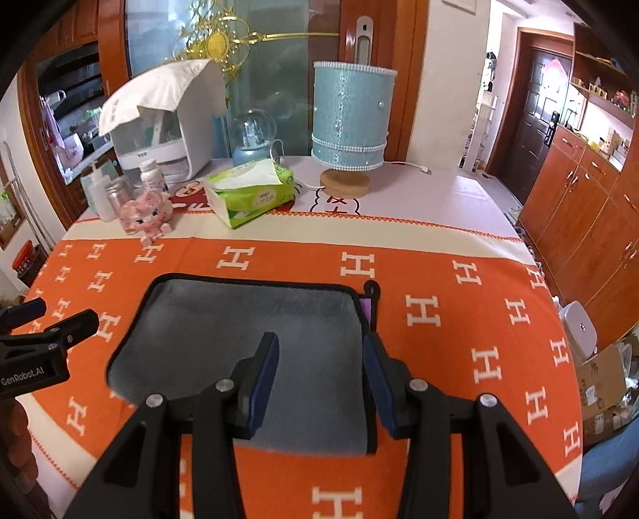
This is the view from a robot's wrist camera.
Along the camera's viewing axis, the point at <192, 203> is 17 inches out.
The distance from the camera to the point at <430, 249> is 14 inches.
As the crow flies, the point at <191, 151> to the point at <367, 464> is 25 inches.
